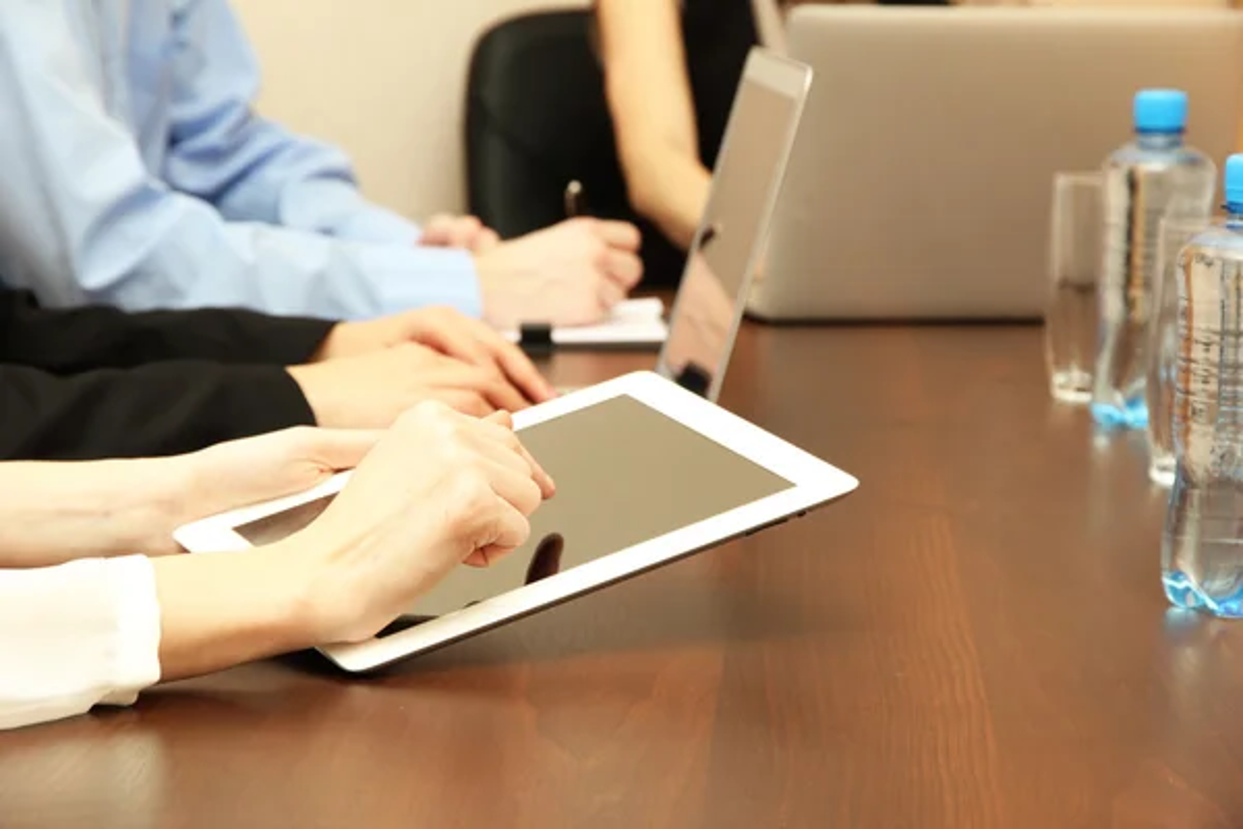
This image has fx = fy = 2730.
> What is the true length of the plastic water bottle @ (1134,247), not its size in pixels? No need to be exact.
0.2 m
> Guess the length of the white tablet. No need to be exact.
0.3 m
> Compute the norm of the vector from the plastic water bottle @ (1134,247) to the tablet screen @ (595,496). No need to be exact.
0.5 m
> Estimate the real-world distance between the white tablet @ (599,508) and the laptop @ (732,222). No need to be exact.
0.3 m
